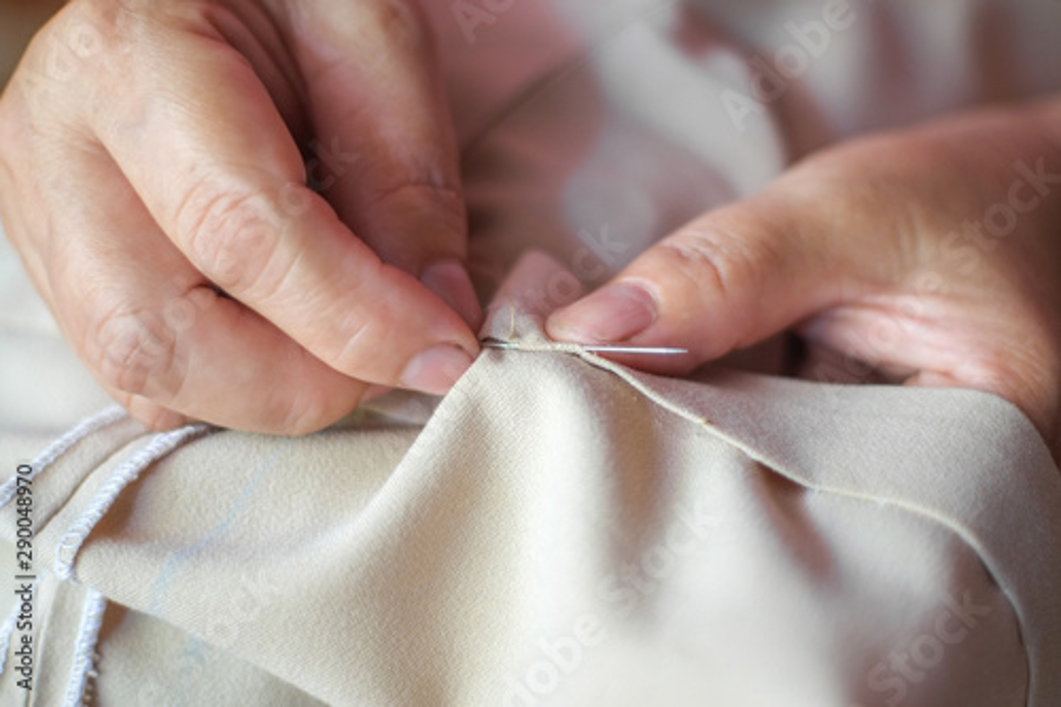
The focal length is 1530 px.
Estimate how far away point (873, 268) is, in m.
0.277
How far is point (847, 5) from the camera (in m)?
0.345
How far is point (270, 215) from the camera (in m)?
0.237
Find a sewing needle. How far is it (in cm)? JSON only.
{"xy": [605, 349], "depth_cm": 24.5}
